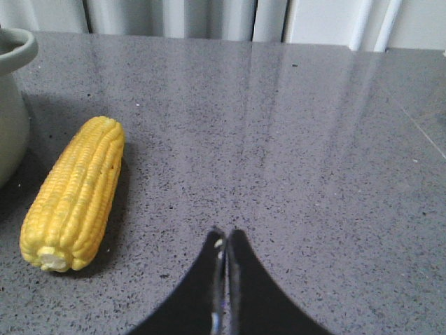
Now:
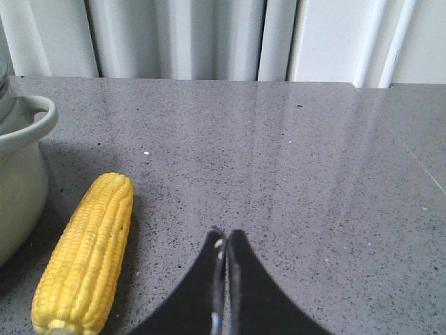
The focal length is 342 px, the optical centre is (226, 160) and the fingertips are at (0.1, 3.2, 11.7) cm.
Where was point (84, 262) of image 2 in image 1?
[74, 194]
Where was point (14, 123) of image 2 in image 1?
out of view
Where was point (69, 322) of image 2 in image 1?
[59, 248]
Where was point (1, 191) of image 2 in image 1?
out of view
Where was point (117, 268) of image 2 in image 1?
[107, 204]
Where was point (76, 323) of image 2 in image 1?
[66, 250]
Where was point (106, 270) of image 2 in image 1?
[96, 203]
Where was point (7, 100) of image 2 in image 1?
out of view
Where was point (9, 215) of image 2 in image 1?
out of view
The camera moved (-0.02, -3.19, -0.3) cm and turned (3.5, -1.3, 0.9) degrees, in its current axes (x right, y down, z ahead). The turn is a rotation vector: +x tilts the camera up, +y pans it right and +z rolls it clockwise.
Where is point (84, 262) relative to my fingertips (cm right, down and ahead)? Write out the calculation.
Match in image 1: (74, 194)
Lens distortion: small
Without the rotation = (74, 194) rotated by (-3.5, 1.3, -0.9) degrees = (83, 217)
Disparity in y = 217 − 262 = -45 px
Pixels from centre = 217 − 160 = 57 px
Depth = (focal length × move down − pixels from centre × move ahead) / disparity = (342 × (-3.19) − 57 × (-0.3)) / (-45) = (-1090.98 − (-17.1)) / (-45) = -1073.88 / (-45) = 23.9 cm
Right of the camera = (x − centre x) × depth / focal length = (84 − 226) × 23.9 / 342 = -9.9 cm
Down from the camera = (y − centre y) × depth / focal length = (262 − 160) × 23.9 / 342 = 7.1 cm
Offset = (right, down, depth) − fingertips = (-9.9, 7.1, 23.9) − (0.1, 3.2, 11.7) = (-10.0, 3.9, 12.2) cm
Would closing now pinch that exact spot? no
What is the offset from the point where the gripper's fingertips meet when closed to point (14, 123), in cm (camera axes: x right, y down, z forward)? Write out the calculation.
Match in image 1: out of view, so can't triangulate
Depth ≈ 25.7 cm
Right of the camera = (x − centre x) × depth / focal length = (14 − 226) × 25.7 / 342 = -15.9 cm
Down from the camera = (y − centre y) × depth / focal length = (123 − 160) × 25.7 / 342 = -2.8 cm
Offset = (right, down, depth) − fingertips = (-15.9, -2.8, 25.7) − (0.1, 3.2, 11.7) = (-16.0, -6.0, 14.0) cm
Would closing now pinch that exact spot? no
